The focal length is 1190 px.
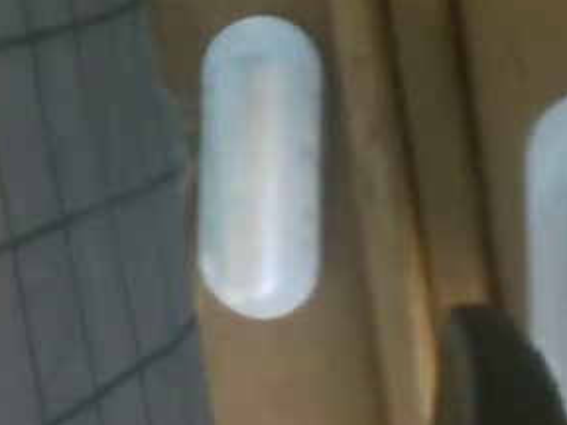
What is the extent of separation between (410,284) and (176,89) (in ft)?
0.133

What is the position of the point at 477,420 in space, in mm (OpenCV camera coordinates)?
(15, 16, 93)

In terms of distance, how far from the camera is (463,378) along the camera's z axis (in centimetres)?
10.3

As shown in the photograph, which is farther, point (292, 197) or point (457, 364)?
point (292, 197)

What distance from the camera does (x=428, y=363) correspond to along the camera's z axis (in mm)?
155

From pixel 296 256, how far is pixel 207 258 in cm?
1.2

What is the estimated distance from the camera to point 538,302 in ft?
0.480

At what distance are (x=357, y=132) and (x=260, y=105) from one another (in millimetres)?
13

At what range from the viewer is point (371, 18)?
14.8 centimetres

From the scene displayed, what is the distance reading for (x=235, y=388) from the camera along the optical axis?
169 mm

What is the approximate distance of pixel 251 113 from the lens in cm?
15.4

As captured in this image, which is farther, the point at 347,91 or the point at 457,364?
the point at 347,91

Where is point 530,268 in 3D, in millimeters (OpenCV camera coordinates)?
(30, 7, 147)

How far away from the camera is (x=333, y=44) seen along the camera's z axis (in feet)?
0.497

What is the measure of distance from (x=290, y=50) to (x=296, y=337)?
0.040 metres

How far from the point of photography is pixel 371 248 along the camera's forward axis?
0.154 meters

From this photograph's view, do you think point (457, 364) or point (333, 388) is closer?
point (457, 364)

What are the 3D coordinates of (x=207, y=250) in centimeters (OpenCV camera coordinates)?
(-1.0, 0.5, 16.1)

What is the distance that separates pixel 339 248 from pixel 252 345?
0.019 metres

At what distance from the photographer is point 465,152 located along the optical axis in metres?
0.149
